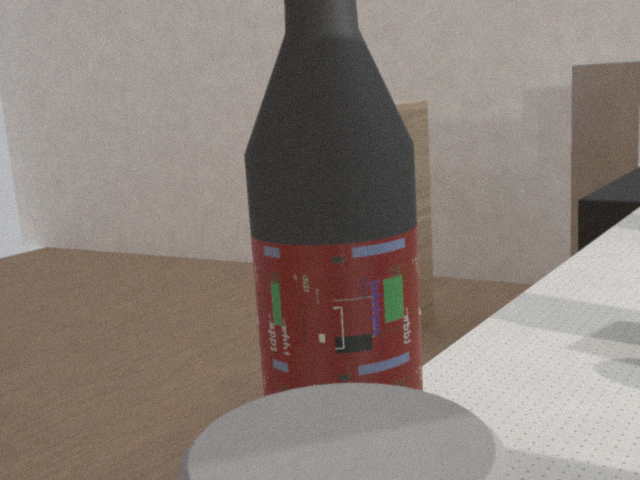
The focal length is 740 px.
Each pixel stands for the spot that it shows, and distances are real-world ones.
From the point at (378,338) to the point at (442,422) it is 0.16m.
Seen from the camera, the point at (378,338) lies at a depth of 0.31m.
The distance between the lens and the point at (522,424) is 0.46m.
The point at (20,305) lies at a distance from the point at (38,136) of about 1.63m.
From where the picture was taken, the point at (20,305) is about 3.59m away.
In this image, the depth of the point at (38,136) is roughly 4.83m.
